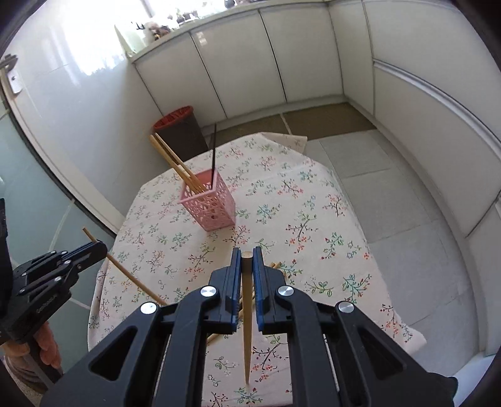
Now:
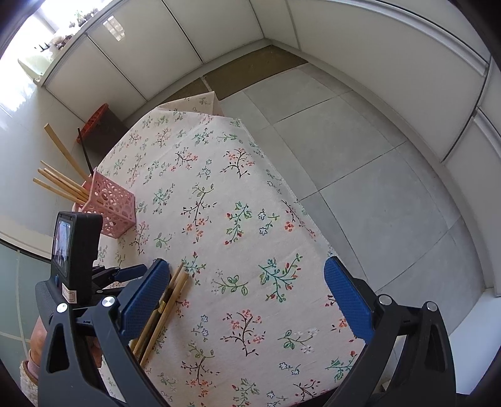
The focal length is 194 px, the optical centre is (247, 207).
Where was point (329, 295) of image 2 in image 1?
[383, 304]
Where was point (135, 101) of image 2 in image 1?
[217, 115]
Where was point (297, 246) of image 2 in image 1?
[370, 270]
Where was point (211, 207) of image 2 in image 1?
[313, 230]
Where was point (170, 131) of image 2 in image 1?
[275, 160]
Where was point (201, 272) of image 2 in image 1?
[297, 275]
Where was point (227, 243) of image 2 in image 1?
[323, 258]
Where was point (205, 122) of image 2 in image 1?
[308, 165]
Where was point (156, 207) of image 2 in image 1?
[260, 217]
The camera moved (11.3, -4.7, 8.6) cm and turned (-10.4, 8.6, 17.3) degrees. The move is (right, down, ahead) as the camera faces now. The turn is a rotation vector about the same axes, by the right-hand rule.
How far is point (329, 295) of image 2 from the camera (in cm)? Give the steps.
In image 1: (383, 304)
Lens distortion: too large to triangulate
Depth ≈ 16.6 cm
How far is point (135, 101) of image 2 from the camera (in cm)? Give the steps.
In image 1: (217, 115)
Lens distortion: too large to triangulate
Depth ≈ 89.2 cm
